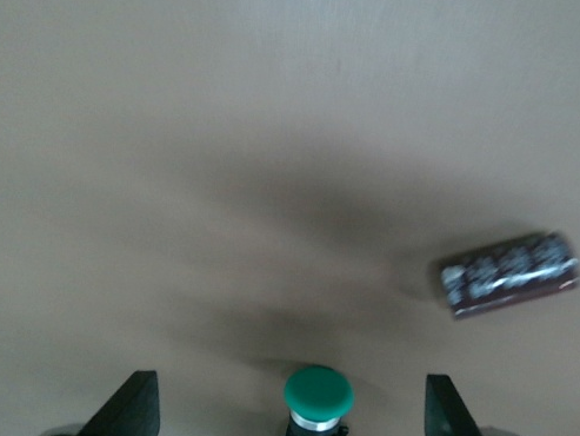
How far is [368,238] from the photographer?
0.238 metres

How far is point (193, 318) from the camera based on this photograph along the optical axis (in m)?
0.268

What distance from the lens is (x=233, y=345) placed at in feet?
0.883

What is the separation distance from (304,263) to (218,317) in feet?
0.201

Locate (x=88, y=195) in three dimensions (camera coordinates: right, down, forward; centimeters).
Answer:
(-10.9, -1.2, 25.6)

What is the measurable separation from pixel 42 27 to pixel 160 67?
0.202 ft

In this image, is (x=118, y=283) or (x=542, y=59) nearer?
(x=542, y=59)

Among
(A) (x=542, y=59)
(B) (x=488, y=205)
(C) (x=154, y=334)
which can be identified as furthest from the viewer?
(C) (x=154, y=334)

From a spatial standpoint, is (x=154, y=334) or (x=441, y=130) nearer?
(x=441, y=130)

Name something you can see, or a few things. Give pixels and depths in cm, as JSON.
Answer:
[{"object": "button", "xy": [317, 401], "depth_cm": 24.0}]

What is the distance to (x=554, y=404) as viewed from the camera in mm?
249

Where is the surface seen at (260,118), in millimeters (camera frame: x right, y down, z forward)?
(-14, -50, 230)

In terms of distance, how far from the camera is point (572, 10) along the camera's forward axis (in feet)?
0.637

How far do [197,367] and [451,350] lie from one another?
0.149m

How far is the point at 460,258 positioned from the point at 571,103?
0.091 m

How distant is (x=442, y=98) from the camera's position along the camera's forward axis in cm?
21.3

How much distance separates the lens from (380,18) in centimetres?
20.8

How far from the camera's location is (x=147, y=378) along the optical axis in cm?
14.6
